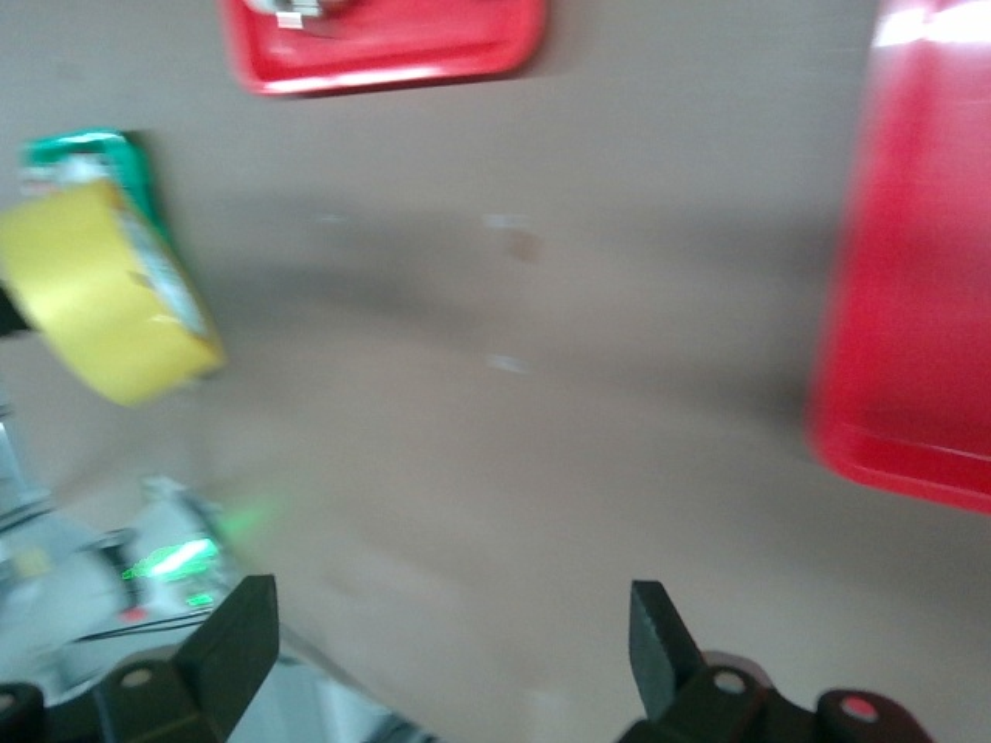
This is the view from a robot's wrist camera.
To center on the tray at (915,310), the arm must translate right.
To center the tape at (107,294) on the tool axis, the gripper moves 0.18 meters left and 0.08 meters up.
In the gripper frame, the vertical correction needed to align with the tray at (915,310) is 0.07 meters up.
